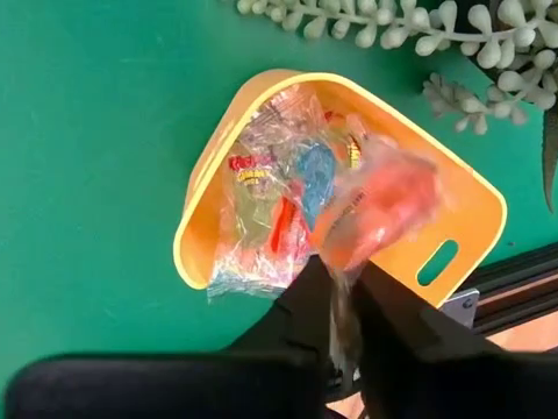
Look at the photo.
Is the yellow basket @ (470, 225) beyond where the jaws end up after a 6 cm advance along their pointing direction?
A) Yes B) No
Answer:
A
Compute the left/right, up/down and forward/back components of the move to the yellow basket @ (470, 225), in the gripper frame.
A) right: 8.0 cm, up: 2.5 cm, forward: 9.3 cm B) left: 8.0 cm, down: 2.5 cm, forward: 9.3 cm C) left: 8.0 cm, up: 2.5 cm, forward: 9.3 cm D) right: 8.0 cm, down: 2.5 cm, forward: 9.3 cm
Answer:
D
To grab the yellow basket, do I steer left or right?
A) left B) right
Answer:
B
